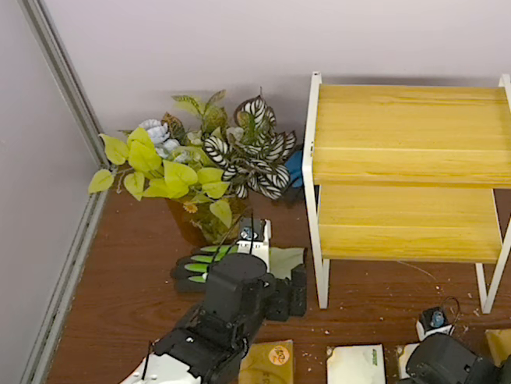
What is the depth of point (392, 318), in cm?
98.4
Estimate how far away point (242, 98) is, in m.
0.97
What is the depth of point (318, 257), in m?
0.87
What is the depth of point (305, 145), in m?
0.75
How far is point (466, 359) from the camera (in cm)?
62.3
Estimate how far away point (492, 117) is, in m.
0.84
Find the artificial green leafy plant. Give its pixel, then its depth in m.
(205, 151), 0.848 m
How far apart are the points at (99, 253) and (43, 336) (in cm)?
17.6
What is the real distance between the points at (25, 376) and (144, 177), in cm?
41.6
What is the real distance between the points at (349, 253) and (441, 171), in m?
0.21
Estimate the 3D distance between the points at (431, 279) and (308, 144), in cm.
41.8
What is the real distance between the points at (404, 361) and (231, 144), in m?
0.45
